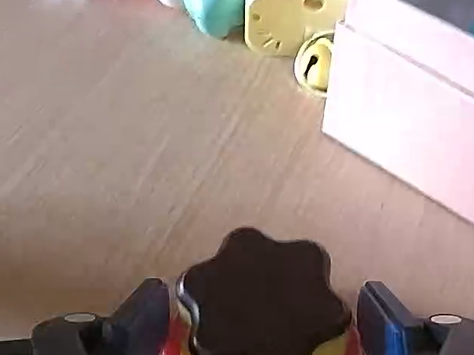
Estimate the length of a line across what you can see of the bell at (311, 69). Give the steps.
Physical span ≈ 2.3 cm
Edges: (308, 91), (316, 36)
Apparent span = √((316 - 308)² + (91 - 36)²) = 56 px
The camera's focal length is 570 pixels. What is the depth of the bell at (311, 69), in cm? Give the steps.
Depth = focal length · physical span / apparent span = 570 · 2.3 / 56 = 23.4 cm
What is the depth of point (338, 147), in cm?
21.3
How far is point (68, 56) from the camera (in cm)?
24.3
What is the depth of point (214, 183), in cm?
20.1
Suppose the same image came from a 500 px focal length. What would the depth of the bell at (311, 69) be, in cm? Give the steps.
Depth = focal length · physical span / apparent span = 500 · 2.3 / 56 = 20.5 cm
